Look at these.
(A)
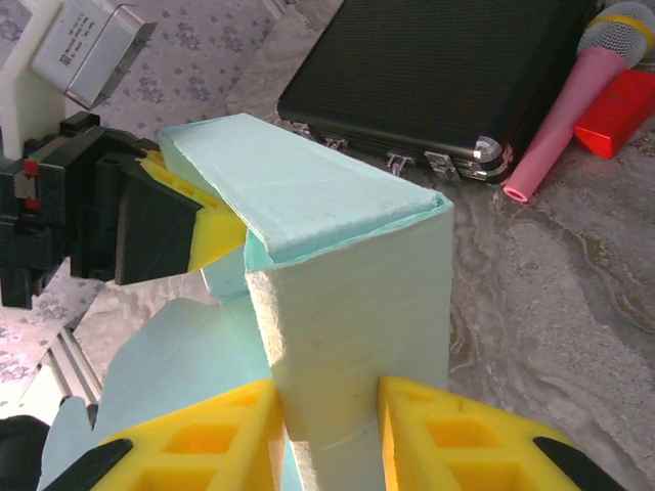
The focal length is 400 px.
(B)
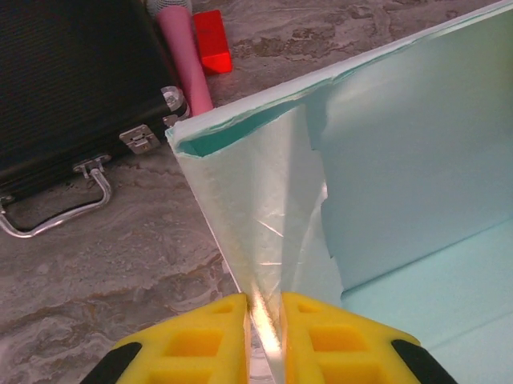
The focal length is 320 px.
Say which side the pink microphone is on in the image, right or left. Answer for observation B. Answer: left
